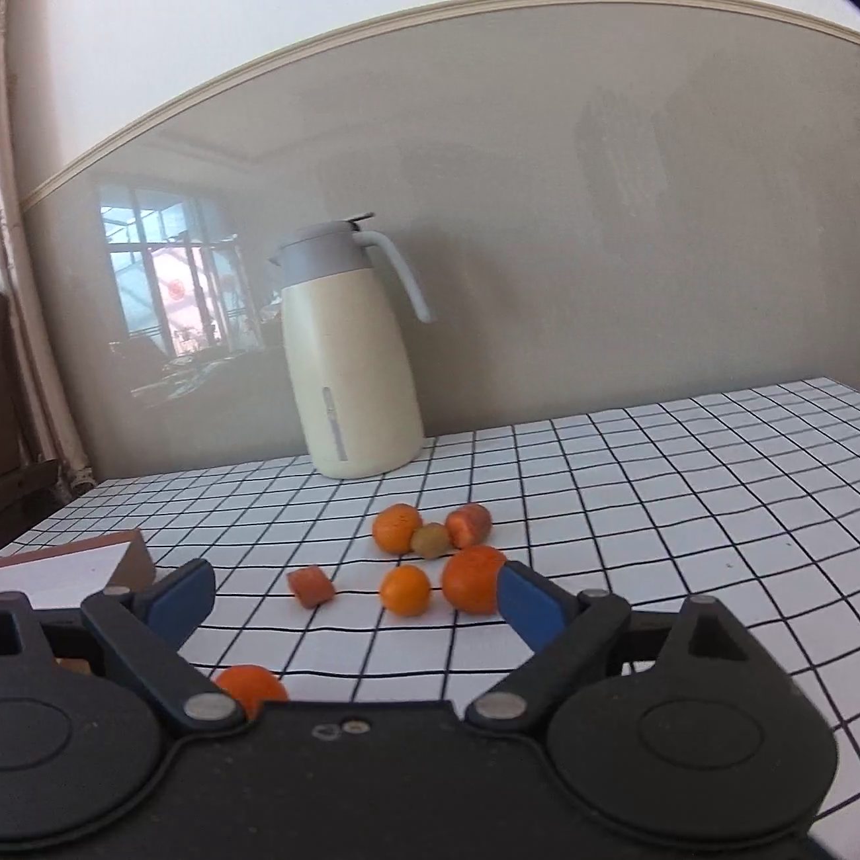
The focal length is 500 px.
### With scissors working up from the picture's bottom, which of the cream thermos jug or the small orange at x=403, y=589 do they reach first?
The small orange.

### A robot reported the cream thermos jug as the less distant object compared with the small orange at x=403, y=589. Was that report accurate?
No.

### If a waterline drawn on the image rose steadily from its bottom edge, which of the small orange at x=403, y=589 or the cream thermos jug would it reach first?
The small orange.

